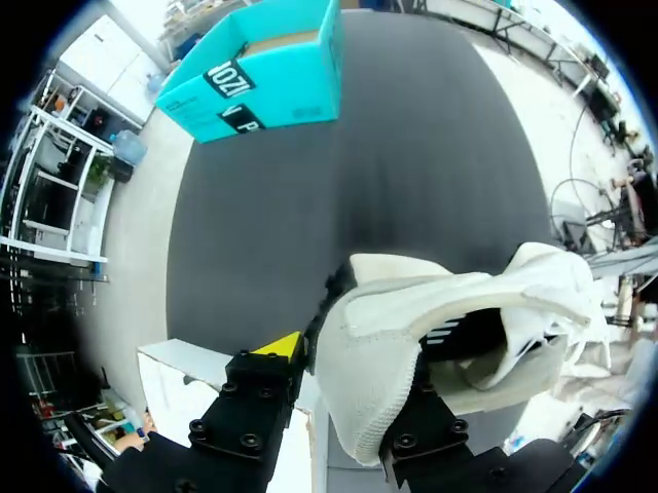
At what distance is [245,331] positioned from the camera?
286 mm

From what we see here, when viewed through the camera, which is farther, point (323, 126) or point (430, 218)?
point (323, 126)

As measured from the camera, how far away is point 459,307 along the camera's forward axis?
0.075m

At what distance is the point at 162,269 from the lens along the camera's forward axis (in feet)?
1.065

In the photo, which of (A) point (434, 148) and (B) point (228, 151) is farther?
(B) point (228, 151)

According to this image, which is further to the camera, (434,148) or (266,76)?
(434,148)

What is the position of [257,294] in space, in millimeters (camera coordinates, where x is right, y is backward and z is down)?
(-102, -290, 60)

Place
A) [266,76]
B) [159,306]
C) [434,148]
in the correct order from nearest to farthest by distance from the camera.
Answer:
[266,76]
[434,148]
[159,306]

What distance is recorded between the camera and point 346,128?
306mm

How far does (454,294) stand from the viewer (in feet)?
0.265

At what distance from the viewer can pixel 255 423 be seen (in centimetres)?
4.7

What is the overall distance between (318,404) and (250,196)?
0.988ft

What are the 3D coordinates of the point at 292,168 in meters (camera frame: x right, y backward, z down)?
(-0.057, -0.309, -0.125)

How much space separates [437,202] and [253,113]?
0.312 metres

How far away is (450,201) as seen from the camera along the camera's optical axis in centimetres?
26.9

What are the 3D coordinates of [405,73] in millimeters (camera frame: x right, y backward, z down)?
(154, -310, -363)

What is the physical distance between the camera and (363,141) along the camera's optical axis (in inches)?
11.78

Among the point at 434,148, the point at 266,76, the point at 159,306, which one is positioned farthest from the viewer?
the point at 159,306

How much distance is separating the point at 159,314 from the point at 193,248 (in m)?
0.160

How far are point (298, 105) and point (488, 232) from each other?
0.339 m

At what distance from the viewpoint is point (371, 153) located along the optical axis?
0.295 m

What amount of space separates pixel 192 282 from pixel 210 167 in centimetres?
20.9

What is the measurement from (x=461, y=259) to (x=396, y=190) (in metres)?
0.131
